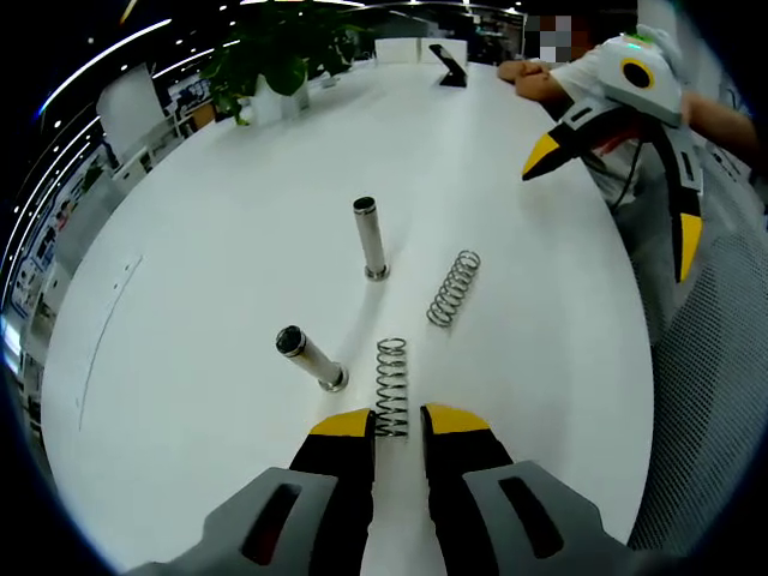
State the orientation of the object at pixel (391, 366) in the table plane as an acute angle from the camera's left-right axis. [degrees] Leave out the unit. 88
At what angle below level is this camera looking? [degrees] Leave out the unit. 56
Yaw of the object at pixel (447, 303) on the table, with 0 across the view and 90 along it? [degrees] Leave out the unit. 58
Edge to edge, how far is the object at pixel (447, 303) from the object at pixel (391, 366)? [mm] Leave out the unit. 21
